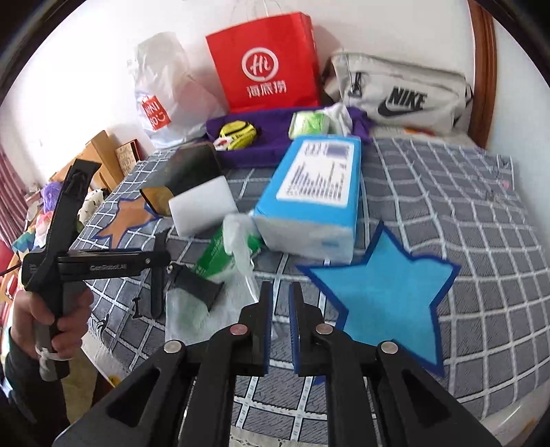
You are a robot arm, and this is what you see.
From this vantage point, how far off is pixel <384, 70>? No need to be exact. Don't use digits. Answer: Thirty centimetres.
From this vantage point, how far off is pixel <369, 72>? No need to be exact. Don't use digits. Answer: Thirty-two centimetres.
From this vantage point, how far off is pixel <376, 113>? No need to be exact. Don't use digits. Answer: Thirty-seven centimetres.
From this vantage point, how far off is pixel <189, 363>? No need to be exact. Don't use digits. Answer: Six centimetres.
